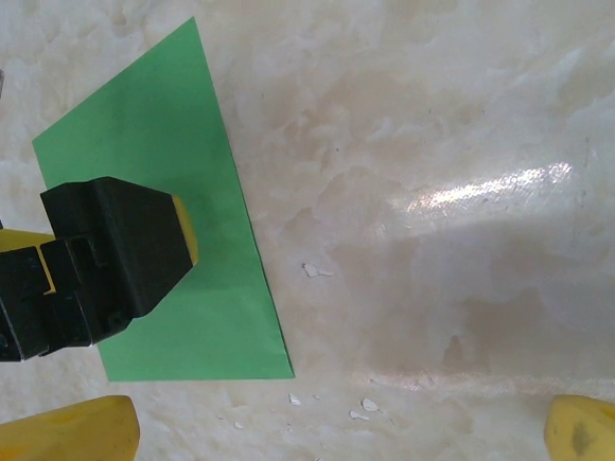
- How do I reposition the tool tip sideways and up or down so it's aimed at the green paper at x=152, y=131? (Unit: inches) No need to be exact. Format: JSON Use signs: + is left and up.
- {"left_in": 4, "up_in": 1}
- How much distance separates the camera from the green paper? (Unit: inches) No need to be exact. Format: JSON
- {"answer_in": 10}
